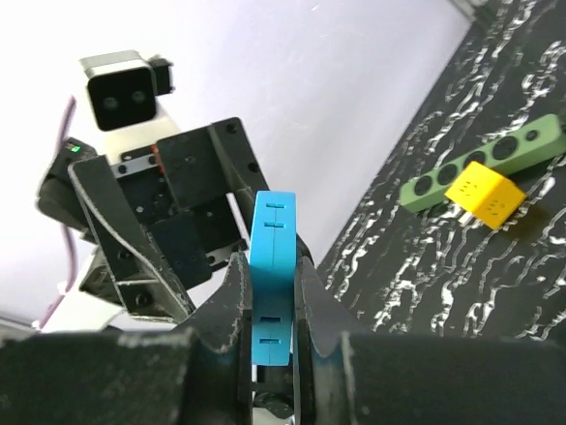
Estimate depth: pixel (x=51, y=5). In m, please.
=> 0.602 metres
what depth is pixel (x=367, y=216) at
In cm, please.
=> 75.8 centimetres
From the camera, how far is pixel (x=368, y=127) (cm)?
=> 82.1 centimetres
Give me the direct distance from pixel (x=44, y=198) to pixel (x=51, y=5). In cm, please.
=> 48.3 centimetres
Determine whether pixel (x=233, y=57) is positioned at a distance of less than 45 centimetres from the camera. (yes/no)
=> no
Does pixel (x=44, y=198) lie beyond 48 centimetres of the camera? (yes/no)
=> no
